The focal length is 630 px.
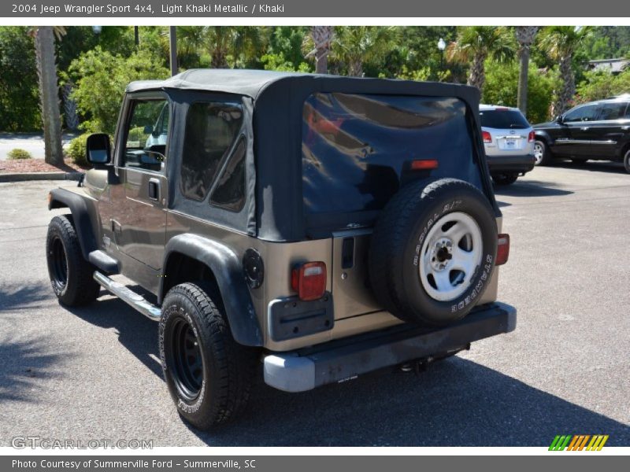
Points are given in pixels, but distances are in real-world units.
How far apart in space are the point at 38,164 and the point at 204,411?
1385cm

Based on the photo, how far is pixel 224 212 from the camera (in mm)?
3494

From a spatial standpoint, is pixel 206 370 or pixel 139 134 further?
pixel 139 134

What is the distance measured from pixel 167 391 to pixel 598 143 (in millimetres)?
14616

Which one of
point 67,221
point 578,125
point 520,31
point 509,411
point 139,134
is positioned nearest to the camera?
point 509,411

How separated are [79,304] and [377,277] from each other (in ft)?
11.2

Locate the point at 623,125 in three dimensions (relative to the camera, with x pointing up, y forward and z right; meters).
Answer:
(2.68, 15.29, 7.47)

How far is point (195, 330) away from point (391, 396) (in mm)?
1412

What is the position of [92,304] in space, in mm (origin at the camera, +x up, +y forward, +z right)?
(-623, 5773, -2034)

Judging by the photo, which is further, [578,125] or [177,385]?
[578,125]

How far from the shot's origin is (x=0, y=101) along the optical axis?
3194 cm

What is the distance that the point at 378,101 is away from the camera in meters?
3.55

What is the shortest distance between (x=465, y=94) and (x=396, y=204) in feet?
3.64

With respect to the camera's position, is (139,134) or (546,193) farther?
(546,193)

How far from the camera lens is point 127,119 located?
477cm

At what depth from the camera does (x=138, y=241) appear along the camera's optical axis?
175 inches

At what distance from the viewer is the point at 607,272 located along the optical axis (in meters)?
6.96

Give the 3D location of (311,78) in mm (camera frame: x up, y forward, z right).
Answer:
(817, 3268, -18)

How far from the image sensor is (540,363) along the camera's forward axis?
4.57 meters

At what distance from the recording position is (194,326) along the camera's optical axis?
11.1 feet

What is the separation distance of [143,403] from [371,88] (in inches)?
92.1

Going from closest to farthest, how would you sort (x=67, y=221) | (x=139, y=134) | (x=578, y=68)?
1. (x=139, y=134)
2. (x=67, y=221)
3. (x=578, y=68)

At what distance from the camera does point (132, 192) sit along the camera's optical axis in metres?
4.49
